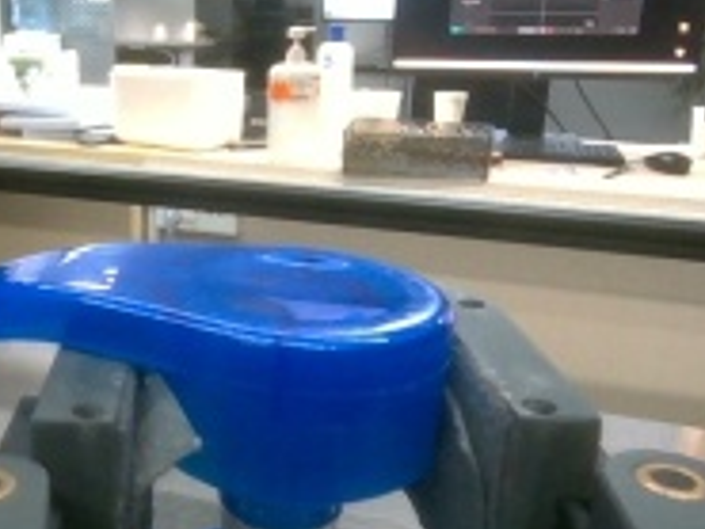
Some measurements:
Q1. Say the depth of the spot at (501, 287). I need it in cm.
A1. 160.3 centimetres, roughly.

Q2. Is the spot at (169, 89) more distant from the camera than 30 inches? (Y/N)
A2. Y

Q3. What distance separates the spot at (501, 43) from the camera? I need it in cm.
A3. 185.5 centimetres or so.

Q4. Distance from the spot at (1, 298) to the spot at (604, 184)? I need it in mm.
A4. About 1535 millimetres apart.

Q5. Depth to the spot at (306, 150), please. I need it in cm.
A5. 157.6 centimetres.

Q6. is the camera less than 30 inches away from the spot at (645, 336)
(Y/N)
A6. N

